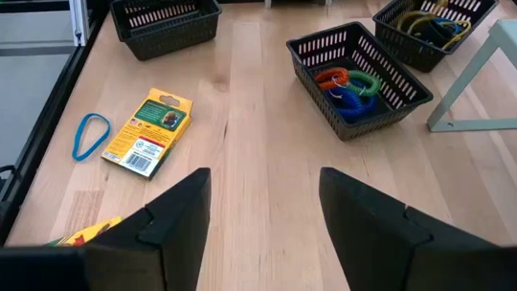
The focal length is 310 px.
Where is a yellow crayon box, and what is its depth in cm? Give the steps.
Pixel: (138, 149)
Edges: (126, 166), (176, 96)
Apparent size = sqrt((176 - 126)^2 + (166 - 96)^2) = 86 px
Actual size: about 11.1 cm
Distance = focal length * actual size / apparent size = 310 * 11.1 / 86 = 40.0 cm
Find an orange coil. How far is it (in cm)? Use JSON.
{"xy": [338, 81], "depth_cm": 39.2}
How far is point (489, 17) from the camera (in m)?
0.501
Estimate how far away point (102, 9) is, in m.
0.568
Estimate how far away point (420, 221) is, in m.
0.066
